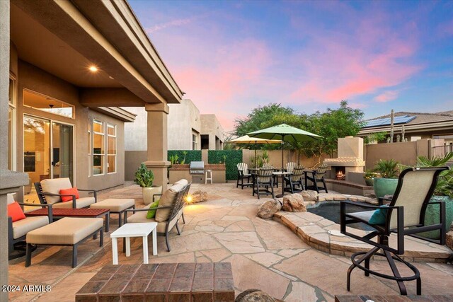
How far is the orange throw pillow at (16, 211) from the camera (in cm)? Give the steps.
Opposite edges: (10, 203), (19, 220)
Physical size ≈ 27.8 cm
Apparent size = √((19 − 10)² + (220 − 203)²) = 19 px
Focal length ≈ 220 px
Distance = focal length × physical size / apparent size = 220 × 27.8 / 19 = 321.9 cm
